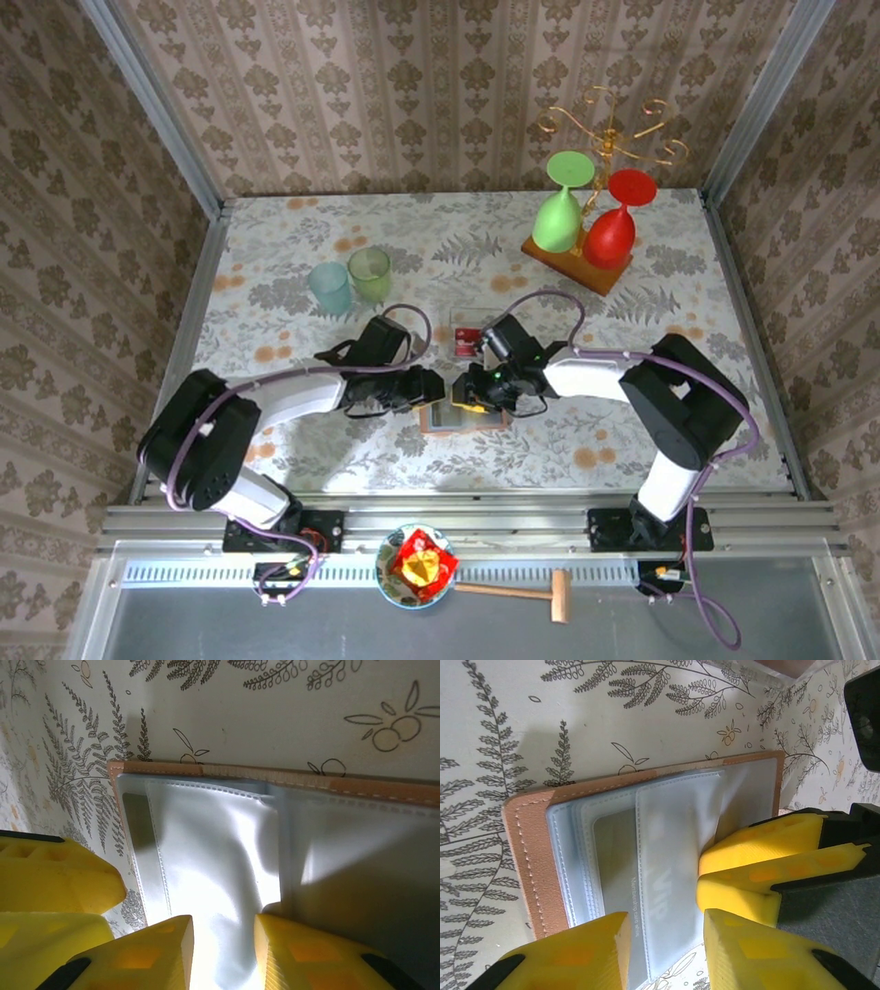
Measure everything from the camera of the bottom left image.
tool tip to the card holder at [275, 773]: 5.5 centimeters
